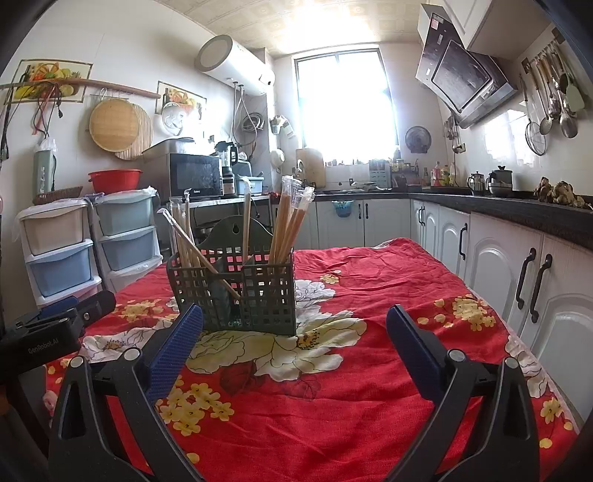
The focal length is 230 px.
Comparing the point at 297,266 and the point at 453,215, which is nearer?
the point at 297,266

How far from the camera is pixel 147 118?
1.11 meters

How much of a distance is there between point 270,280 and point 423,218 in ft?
4.42

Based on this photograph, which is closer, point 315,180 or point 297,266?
point 297,266

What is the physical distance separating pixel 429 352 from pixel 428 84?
6.784 ft

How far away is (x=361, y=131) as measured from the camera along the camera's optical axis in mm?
2266

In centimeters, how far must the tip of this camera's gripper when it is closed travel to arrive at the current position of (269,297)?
15.7

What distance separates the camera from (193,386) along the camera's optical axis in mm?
190

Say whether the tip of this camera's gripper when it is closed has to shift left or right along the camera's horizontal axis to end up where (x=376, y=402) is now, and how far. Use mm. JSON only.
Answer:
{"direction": "right", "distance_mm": 74}

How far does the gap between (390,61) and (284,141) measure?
5.548ft

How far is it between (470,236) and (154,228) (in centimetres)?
132.0

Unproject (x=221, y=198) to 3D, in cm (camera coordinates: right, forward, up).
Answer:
(-49.6, 146.6, 30.6)

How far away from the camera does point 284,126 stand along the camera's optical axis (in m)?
2.38

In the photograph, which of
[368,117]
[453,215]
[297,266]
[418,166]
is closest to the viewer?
[297,266]

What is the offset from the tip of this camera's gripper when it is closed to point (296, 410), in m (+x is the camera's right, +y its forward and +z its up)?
(0.001, 0.036, -0.114)

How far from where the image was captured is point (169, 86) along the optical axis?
1.24 meters

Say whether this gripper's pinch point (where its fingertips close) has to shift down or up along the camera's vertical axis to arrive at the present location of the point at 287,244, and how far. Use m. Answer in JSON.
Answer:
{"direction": "up", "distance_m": 0.036}

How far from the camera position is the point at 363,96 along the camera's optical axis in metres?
2.16

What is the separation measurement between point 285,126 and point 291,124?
0.09 meters

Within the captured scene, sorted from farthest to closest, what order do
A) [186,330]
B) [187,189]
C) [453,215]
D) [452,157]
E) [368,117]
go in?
1. [368,117]
2. [452,157]
3. [187,189]
4. [453,215]
5. [186,330]

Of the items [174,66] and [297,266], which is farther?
[174,66]

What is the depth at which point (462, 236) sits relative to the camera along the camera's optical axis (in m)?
0.64

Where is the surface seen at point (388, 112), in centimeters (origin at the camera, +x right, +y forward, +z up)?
(106.9, 210.1, 149.2)

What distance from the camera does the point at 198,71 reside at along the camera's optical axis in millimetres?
1484

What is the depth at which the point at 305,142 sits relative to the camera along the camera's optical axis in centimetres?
250.7

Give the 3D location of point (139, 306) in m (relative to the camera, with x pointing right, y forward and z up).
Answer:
(-0.305, 0.360, -0.123)

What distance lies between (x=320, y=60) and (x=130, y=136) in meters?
2.50
